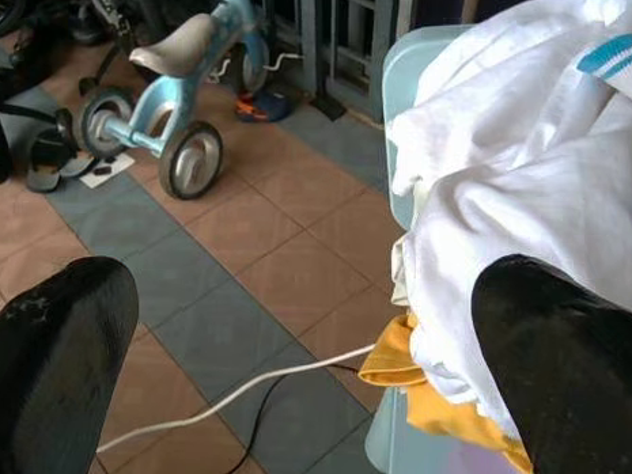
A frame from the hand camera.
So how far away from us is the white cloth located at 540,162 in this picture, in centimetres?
20.2 cm
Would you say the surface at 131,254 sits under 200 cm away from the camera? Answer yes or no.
Yes
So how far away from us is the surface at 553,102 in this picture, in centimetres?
25.4 cm
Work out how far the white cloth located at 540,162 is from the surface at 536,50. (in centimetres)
15.5 cm
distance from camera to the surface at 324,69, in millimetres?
1278 mm
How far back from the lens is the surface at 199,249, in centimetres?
105.9 cm
